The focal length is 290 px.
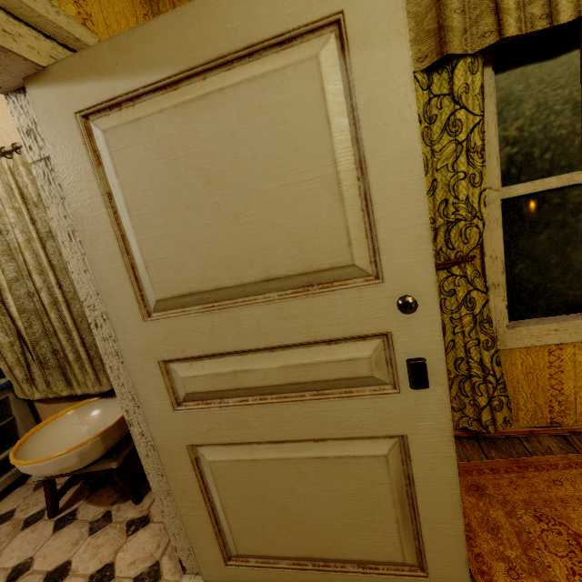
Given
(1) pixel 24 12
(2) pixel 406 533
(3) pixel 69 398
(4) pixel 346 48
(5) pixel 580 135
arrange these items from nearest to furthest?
(4) pixel 346 48 → (1) pixel 24 12 → (2) pixel 406 533 → (5) pixel 580 135 → (3) pixel 69 398

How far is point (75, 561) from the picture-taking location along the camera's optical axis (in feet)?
5.24

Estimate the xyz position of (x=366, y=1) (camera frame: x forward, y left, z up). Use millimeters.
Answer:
(697, -182, 694)

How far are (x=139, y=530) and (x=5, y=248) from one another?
6.69ft

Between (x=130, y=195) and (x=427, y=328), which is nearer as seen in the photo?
(x=427, y=328)

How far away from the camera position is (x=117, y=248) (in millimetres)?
988

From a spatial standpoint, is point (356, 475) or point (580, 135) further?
point (580, 135)

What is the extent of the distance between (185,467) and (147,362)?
1.55ft

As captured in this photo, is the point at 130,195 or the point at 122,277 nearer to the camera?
the point at 130,195

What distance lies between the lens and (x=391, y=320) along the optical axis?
2.86 ft

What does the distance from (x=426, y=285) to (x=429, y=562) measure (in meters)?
1.04

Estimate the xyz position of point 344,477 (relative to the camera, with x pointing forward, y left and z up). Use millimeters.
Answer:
(1043, -191, -670)

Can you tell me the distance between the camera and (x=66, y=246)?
1062mm

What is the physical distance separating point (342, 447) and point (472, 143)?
1.44 meters

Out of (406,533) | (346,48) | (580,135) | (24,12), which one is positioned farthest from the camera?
(580,135)

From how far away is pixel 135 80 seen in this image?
842mm

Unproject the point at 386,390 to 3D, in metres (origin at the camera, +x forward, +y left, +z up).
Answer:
(0.94, -0.31, -0.32)

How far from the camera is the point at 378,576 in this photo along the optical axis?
3.69 feet

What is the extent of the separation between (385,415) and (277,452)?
426mm

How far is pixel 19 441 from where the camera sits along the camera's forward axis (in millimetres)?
1863

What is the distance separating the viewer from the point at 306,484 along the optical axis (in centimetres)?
108

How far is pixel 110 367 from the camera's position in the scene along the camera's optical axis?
1162mm

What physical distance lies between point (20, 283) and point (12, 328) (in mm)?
426
